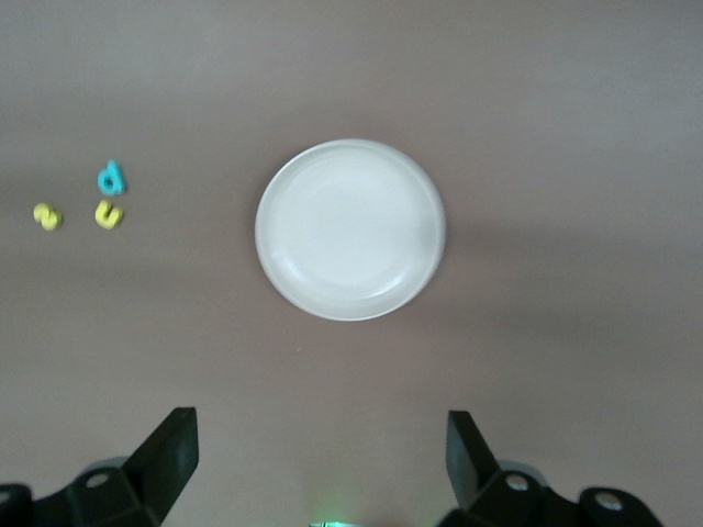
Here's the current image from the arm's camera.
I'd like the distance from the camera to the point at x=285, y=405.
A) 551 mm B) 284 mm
A)
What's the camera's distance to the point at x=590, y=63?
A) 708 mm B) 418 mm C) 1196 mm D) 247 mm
B)
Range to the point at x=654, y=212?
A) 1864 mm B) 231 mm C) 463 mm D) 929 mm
C)
